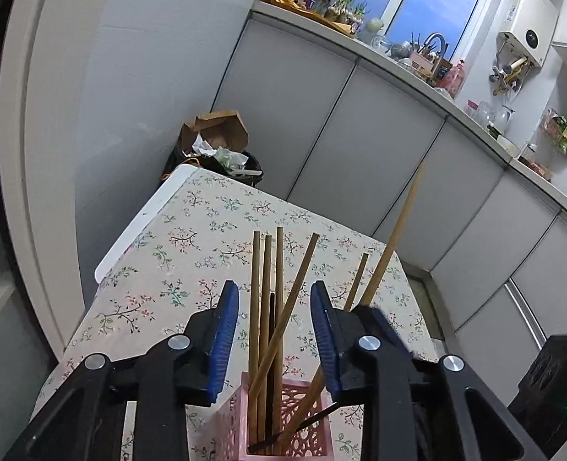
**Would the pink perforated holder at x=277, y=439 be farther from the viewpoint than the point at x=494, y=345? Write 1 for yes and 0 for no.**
0

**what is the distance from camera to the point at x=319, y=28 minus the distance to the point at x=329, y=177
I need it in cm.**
-31.0

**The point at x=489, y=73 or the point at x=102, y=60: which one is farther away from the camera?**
point at x=489, y=73

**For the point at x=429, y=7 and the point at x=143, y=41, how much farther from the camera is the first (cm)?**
77.9

